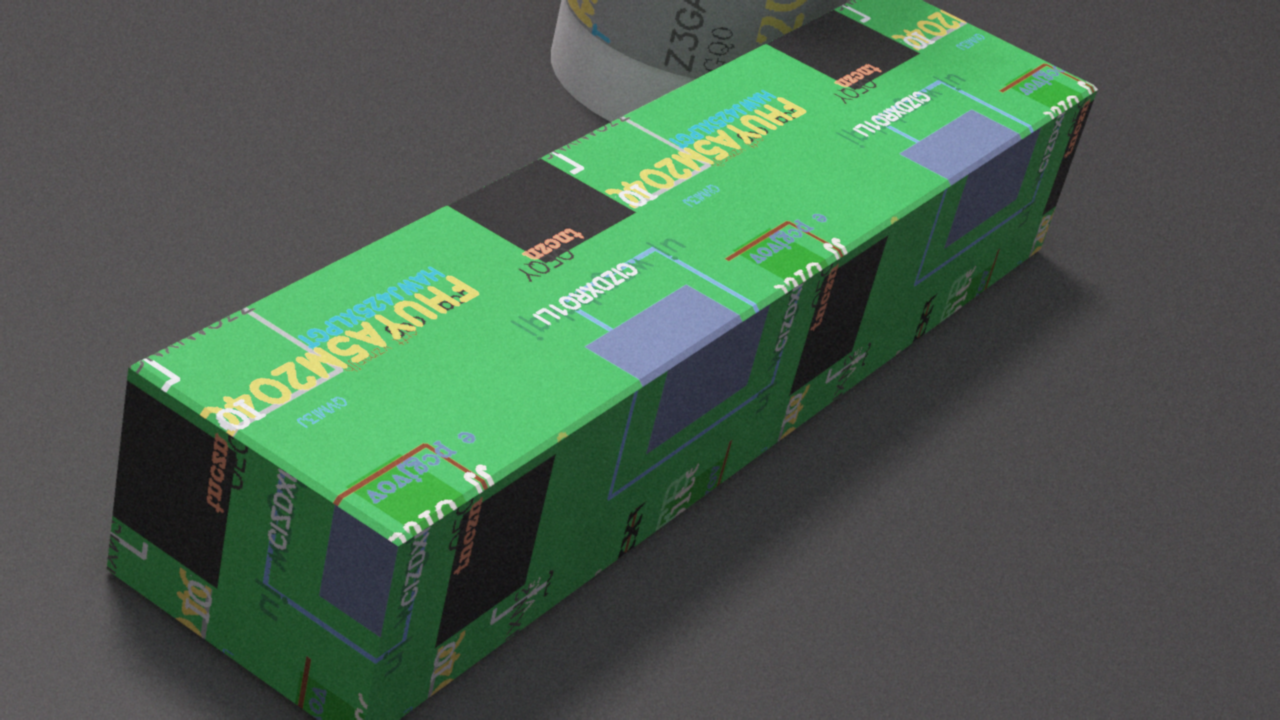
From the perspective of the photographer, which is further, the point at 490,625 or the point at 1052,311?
the point at 1052,311

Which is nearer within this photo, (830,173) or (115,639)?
(115,639)

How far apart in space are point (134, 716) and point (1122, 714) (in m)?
0.146

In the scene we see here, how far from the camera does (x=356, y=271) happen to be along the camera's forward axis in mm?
353

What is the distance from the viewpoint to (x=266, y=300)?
34.3cm

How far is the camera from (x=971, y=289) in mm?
450

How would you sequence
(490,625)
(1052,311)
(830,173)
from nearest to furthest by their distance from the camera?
(490,625) < (830,173) < (1052,311)

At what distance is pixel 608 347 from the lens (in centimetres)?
35.1

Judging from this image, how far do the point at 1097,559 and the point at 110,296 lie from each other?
0.546 feet

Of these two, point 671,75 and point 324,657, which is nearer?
point 324,657

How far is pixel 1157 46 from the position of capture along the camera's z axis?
1.846 ft

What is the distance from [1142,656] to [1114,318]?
0.098m

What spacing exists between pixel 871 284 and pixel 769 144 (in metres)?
0.029

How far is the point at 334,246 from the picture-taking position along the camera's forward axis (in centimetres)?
42.5

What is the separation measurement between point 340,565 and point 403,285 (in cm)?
5.3

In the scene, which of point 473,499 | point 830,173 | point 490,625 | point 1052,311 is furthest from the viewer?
point 1052,311

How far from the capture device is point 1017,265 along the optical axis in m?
0.466

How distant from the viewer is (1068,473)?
415 millimetres

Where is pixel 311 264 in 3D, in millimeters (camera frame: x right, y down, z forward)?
(-56, -16, 419)

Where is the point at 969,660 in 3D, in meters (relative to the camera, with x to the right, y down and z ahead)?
(0.050, 0.045, 0.370)

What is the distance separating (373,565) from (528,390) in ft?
0.130

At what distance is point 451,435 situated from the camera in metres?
0.326

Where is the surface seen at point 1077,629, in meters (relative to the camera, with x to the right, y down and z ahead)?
(0.068, 0.042, 0.381)
